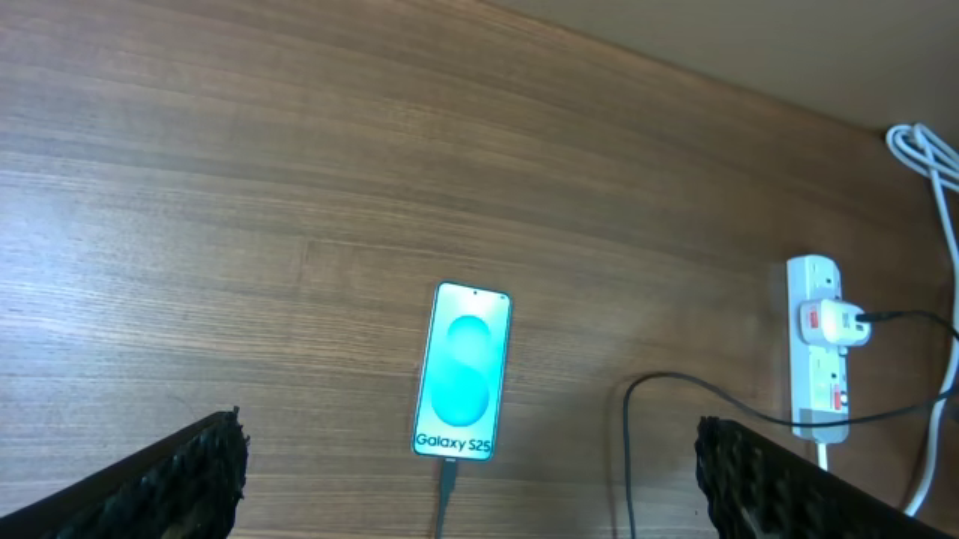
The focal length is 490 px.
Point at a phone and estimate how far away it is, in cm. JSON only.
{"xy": [468, 337], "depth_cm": 42.7}
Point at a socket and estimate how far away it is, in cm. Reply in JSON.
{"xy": [814, 279], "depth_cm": 55.1}
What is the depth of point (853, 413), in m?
0.564
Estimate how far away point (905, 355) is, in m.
0.612
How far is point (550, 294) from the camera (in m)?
0.470
